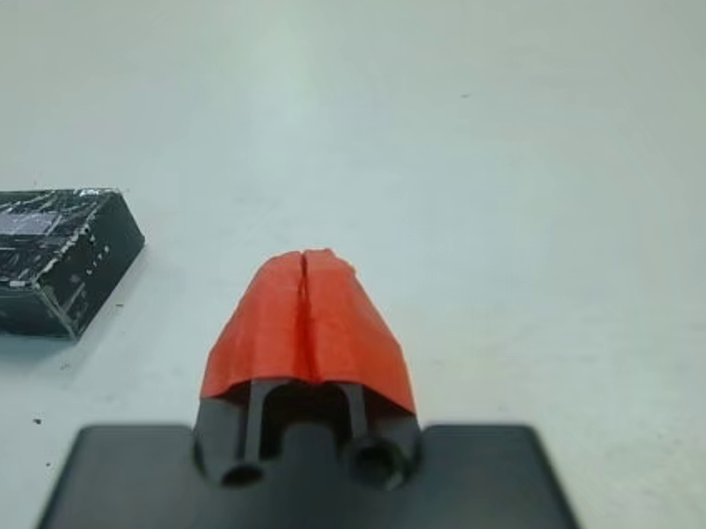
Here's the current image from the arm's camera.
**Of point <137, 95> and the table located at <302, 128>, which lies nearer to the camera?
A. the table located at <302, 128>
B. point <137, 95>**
A.

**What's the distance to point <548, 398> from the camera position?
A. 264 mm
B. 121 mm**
B.

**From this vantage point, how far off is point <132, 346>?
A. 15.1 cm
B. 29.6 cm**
A.

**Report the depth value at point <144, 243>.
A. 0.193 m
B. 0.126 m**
A.

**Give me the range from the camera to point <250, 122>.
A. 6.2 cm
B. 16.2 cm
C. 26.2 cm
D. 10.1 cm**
C.

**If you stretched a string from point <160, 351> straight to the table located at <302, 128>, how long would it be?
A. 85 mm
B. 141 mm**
B.

